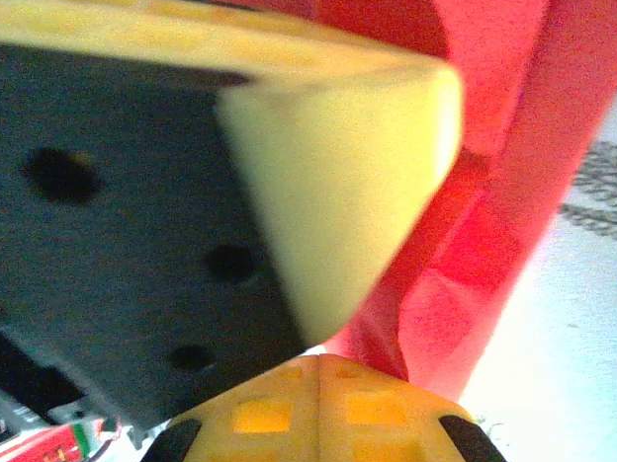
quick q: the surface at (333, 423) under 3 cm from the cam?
No.
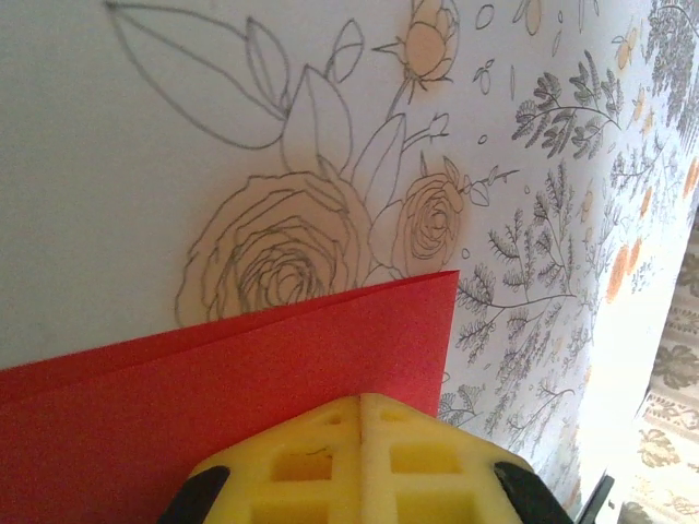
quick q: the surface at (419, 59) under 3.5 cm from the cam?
No.
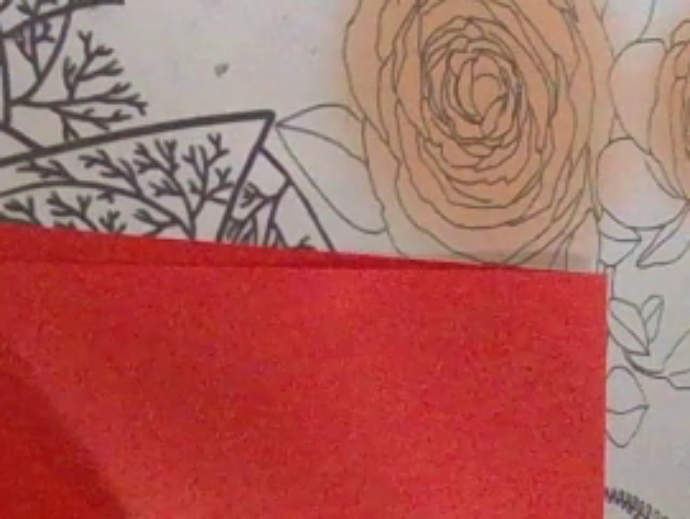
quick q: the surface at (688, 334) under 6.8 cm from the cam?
No.
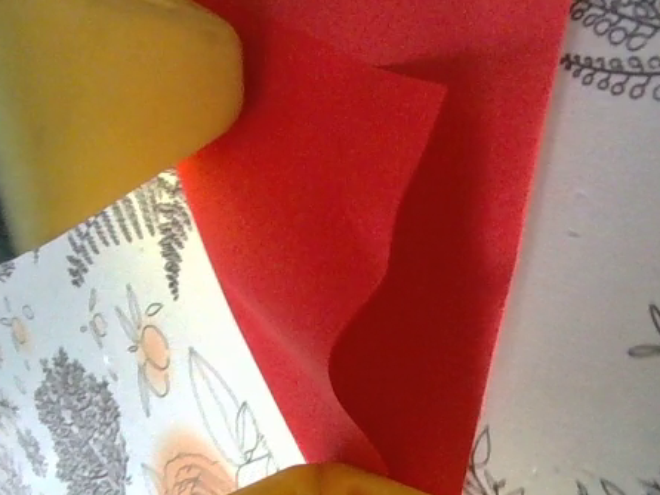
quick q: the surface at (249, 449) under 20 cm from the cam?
Yes.
